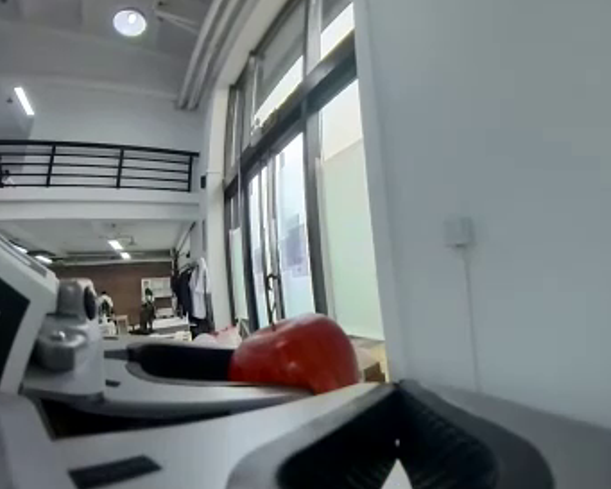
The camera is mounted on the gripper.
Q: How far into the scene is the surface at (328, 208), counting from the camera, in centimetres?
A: 197.7 centimetres
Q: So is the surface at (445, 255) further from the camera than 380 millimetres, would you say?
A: yes
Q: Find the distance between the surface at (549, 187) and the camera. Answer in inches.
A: 18.5 inches
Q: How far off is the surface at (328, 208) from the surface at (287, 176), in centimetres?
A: 73.9 centimetres
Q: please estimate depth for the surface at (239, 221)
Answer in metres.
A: 3.777 metres
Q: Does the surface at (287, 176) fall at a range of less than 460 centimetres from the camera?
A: yes
